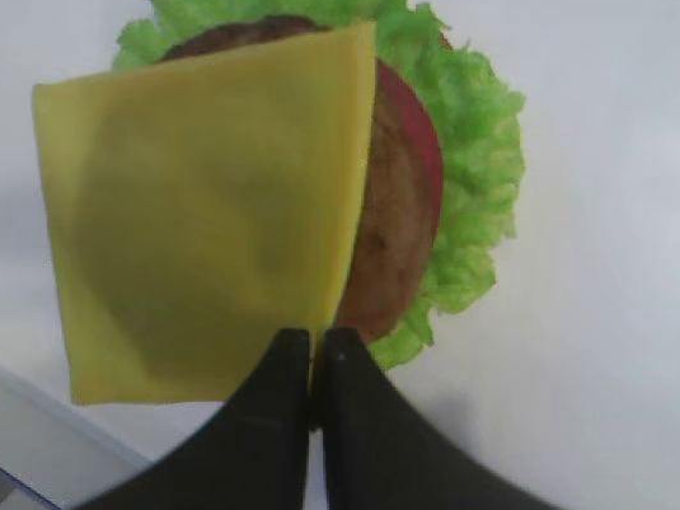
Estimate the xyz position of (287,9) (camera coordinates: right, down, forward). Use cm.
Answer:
(-1.4, -6.4, 16.2)

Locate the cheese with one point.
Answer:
[198, 205]

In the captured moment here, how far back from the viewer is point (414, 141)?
14.3 centimetres

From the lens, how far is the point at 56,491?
0.195 m

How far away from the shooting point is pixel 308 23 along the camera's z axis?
145mm

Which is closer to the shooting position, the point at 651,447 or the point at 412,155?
the point at 412,155

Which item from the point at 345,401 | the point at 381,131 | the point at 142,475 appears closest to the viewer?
the point at 142,475

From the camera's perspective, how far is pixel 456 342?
0.599ft

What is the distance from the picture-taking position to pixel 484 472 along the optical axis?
0.070 meters

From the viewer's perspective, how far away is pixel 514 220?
176mm

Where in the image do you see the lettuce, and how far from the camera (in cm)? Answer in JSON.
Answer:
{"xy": [470, 154], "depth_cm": 16.0}

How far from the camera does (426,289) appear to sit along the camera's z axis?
163 millimetres

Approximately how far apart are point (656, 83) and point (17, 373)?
21.8 cm

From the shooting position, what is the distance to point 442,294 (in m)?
0.162

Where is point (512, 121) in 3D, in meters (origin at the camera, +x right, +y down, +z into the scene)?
(0.043, -0.033, 0.157)

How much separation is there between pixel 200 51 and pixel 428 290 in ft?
0.269

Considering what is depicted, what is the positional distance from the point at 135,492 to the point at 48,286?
0.165 meters

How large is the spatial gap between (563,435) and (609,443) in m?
0.012

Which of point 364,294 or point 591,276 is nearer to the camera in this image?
point 364,294
